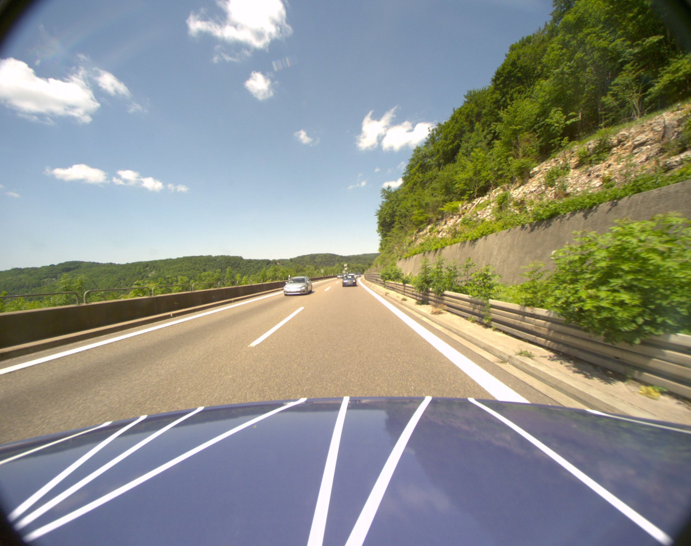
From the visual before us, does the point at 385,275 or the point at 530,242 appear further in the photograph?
the point at 385,275

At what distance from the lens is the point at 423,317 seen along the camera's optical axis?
829 cm

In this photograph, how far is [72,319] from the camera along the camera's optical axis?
6704mm

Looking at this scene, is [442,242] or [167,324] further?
[442,242]

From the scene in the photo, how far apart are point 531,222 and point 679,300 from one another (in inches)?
273

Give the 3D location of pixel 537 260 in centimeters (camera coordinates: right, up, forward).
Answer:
(525, 42, 668)

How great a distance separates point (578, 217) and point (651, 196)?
43.7 inches

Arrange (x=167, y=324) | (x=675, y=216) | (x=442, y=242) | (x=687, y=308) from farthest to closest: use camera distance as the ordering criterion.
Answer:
(x=442, y=242)
(x=167, y=324)
(x=675, y=216)
(x=687, y=308)

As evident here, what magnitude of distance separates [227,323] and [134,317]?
3222 mm

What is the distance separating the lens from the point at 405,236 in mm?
43772

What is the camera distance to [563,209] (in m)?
7.27

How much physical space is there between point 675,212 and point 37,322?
43.8ft

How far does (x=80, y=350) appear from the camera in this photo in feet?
19.3

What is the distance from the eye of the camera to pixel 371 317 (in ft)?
30.1

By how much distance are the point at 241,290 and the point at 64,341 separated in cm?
1108

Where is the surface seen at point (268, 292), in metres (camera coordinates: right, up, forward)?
(-6.92, -1.47, 21.40)

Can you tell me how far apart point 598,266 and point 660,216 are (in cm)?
314

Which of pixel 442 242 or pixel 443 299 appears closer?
pixel 443 299

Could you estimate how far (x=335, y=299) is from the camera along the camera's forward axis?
1564 centimetres

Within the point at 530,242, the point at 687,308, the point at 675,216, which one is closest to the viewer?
the point at 687,308

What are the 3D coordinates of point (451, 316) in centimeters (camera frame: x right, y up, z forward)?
(328, -127, 760)

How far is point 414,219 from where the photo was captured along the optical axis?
133ft

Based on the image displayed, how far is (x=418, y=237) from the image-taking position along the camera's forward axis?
34.3 m
